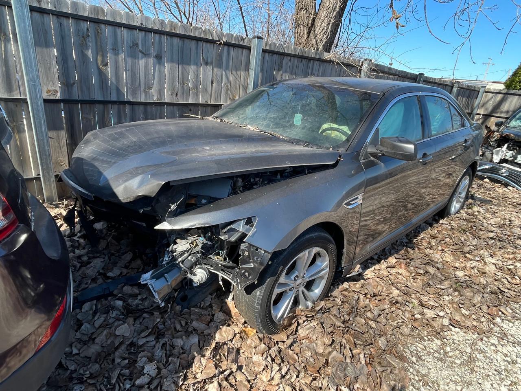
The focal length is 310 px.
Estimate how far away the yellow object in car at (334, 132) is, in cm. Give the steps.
Edges: (321, 125), (349, 135)
Real size ≈ 25.9 cm
Size in the image = sqrt((349 - 321)^2 + (135 - 125)^2) = 30 px
Distance from the camera = focal length * real size / size in the image = 310 * 25.9 / 30 = 267.6 cm
